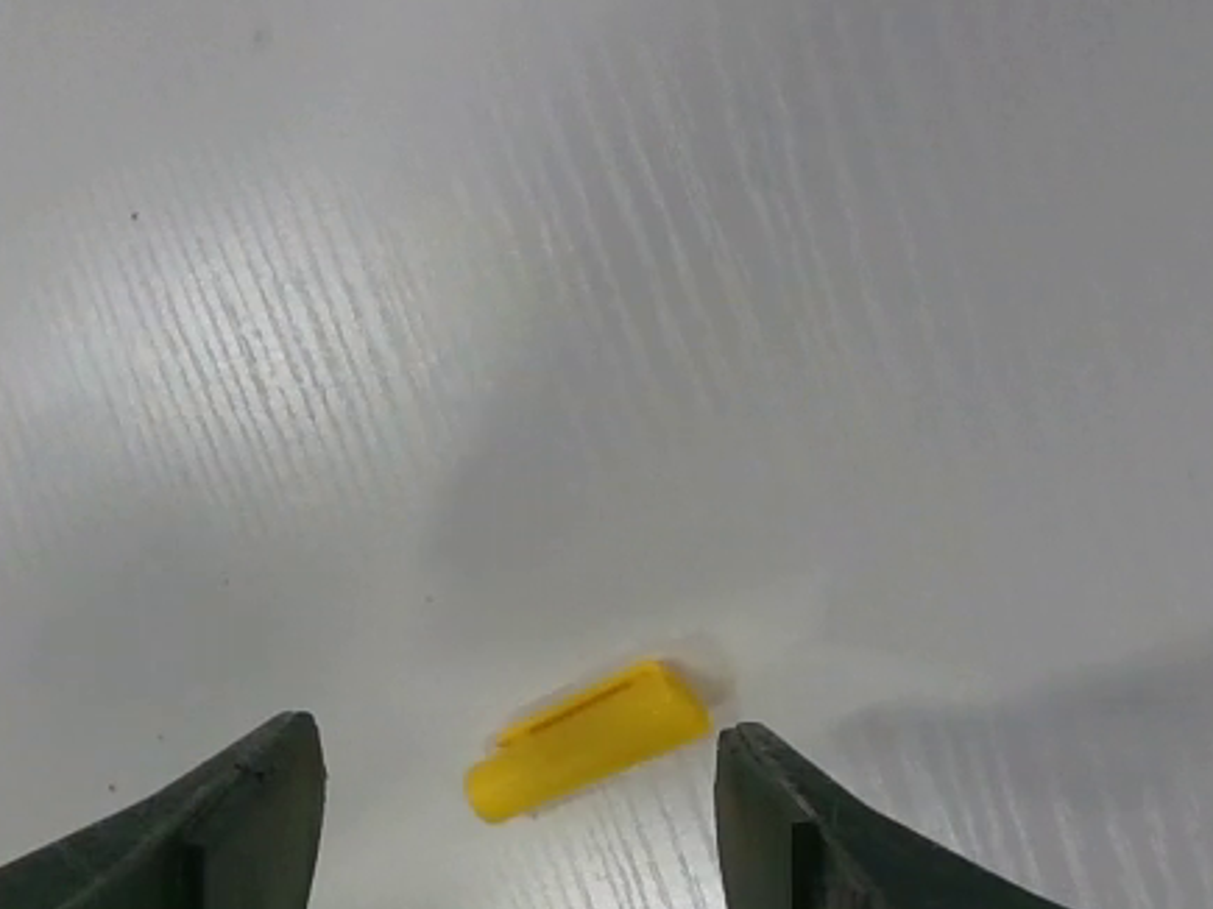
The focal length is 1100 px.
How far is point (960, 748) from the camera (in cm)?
16.5
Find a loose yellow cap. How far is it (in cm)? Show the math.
Location: (586, 740)
Edges: (465, 788), (716, 680)
Size in the image = √((716 - 465)² + (788 - 680)²) = 273 px
Physical size ≈ 4.7 cm
Depth = focal length · physical size / size in the image = 1100 · 4.7 / 273 = 18.9 cm
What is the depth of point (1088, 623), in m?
0.156
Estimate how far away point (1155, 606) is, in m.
0.153
